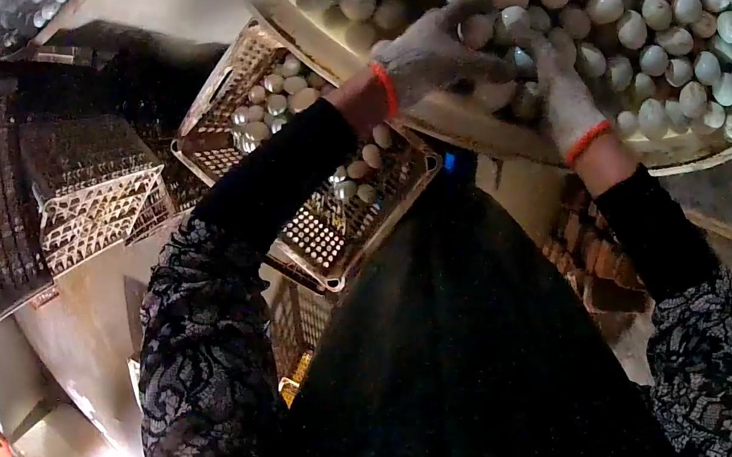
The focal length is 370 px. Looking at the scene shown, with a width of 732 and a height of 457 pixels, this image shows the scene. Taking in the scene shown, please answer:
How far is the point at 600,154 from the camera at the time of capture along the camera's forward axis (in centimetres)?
27.3

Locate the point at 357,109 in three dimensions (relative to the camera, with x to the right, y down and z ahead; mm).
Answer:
(-8, -93, 278)

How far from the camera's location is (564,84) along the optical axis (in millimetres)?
274

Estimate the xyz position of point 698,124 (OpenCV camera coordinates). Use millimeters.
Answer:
(414, -133, 307)

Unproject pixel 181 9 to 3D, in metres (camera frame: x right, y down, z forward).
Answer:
(-0.463, -0.492, 0.668)

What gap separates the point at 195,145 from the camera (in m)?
0.671

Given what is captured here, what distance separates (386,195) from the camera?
782 mm

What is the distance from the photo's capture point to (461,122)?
350 millimetres

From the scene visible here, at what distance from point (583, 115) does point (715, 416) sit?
0.269 meters

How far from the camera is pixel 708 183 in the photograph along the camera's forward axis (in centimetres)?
51.2

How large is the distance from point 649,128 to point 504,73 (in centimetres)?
20.4

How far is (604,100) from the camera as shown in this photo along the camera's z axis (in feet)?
1.162

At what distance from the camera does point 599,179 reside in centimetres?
28.0

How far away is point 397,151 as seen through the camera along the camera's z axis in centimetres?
75.5
